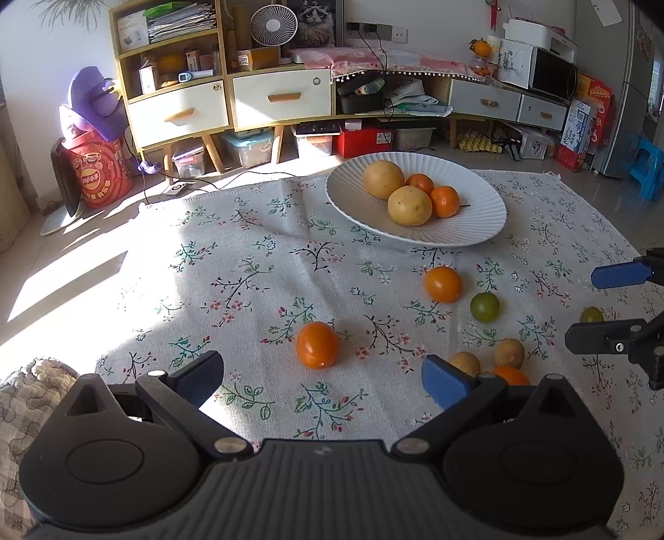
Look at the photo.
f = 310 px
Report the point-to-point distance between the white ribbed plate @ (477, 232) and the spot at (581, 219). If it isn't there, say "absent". approx. 30.5 cm
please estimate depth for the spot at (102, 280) approx. 74.7 cm
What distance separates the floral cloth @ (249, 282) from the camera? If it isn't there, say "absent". approx. 27.5 cm
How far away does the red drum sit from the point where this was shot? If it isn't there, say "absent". approx. 95.9 cm
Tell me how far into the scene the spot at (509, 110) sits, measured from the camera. approx. 116.8 cm
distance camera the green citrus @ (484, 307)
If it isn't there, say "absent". approx. 23.7 cm
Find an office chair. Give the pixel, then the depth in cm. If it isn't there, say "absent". absent
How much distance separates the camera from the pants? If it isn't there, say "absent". absent
